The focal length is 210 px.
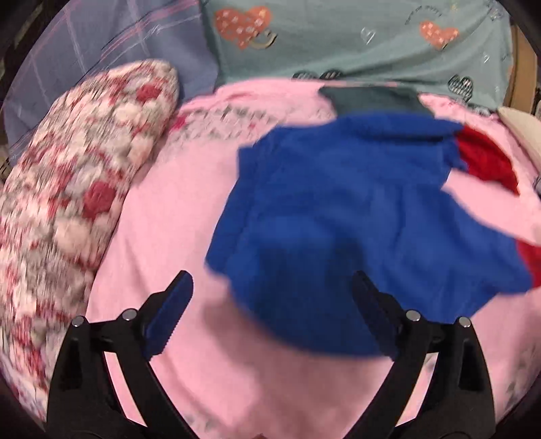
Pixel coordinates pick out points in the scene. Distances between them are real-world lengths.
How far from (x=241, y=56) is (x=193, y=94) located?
0.175 m

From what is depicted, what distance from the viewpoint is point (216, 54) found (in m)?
0.451

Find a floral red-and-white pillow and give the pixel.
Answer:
(74, 189)

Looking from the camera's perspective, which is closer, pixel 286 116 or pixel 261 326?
pixel 261 326

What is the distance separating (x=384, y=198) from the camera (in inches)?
8.06

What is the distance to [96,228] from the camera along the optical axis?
22.0cm

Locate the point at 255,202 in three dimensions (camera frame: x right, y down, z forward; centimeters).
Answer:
(-1.7, -1.3, 22.8)

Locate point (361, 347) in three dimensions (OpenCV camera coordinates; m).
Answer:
(0.073, 0.107, 0.130)

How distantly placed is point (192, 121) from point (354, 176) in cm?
38.6

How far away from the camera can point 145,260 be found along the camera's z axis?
0.220 m

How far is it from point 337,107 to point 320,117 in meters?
0.044

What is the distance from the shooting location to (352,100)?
36.5 cm

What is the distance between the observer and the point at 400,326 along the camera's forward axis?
61mm

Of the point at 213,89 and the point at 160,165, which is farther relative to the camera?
the point at 213,89

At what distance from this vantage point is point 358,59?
1.364 ft

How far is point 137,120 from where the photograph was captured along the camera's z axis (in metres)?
0.315

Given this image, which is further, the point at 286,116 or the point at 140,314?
the point at 286,116

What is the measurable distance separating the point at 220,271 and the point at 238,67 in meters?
0.568
